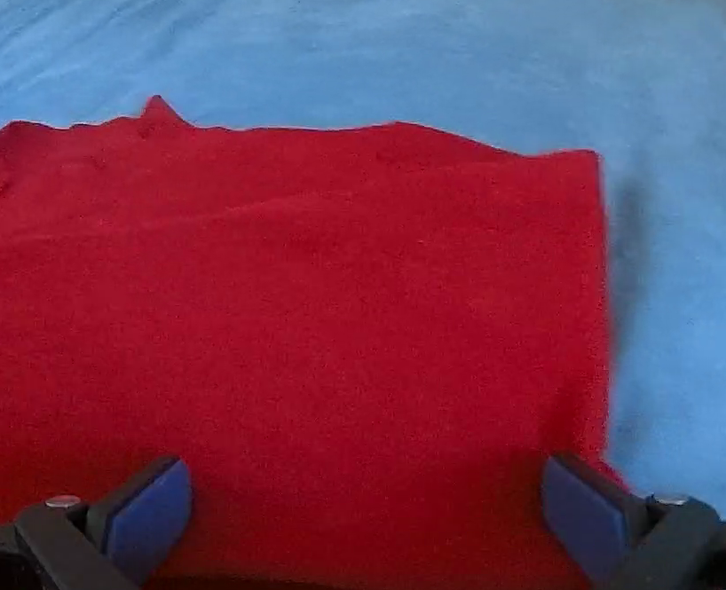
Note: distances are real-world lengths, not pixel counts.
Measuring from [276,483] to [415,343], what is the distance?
44 mm

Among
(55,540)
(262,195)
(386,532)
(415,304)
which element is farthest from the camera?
(262,195)

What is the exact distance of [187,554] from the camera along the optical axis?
11.9 centimetres

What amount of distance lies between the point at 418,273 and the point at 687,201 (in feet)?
0.35

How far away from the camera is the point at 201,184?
0.21 meters

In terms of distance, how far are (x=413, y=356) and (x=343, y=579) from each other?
0.05 metres

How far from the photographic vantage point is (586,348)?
5.63 inches

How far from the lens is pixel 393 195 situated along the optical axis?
183 millimetres

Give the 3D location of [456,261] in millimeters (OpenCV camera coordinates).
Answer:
(23, -9, 164)

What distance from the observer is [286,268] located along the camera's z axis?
167 millimetres

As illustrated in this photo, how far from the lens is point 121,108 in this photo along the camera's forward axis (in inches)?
12.36

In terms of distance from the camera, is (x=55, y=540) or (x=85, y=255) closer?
(x=55, y=540)

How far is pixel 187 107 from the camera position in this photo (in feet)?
0.99

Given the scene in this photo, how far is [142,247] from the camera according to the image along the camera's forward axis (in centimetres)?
18.1

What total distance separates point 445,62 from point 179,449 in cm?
25.1

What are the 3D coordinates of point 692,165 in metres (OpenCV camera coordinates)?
(0.121, -0.049, 0.219)

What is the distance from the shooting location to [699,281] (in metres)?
0.17

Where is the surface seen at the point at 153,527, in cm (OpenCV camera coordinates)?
(-3.7, 4.0, 10.6)

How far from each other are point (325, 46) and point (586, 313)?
0.854 ft

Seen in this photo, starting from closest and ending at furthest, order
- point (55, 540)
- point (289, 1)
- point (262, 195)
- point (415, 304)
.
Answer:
point (55, 540)
point (415, 304)
point (262, 195)
point (289, 1)

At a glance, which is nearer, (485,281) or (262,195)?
(485,281)

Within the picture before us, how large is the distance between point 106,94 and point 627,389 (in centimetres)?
31.0

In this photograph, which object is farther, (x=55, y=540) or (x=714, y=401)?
(x=714, y=401)
